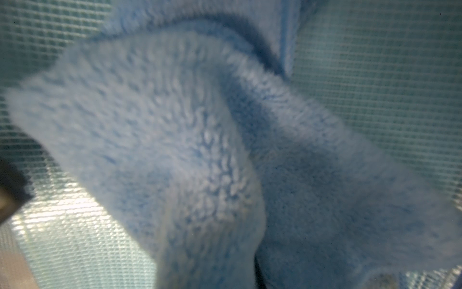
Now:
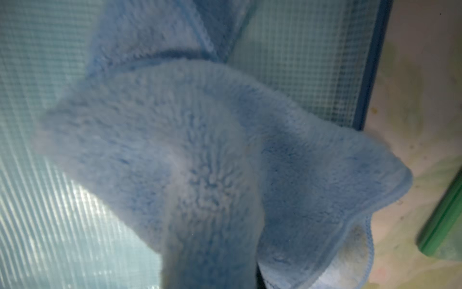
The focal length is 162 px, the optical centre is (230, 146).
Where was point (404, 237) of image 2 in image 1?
out of view
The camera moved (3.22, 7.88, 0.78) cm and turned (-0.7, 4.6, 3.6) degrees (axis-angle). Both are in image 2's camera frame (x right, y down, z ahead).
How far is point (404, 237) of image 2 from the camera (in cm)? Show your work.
In image 1: out of view, so can't triangulate
Depth by eye ~ 11.9 cm
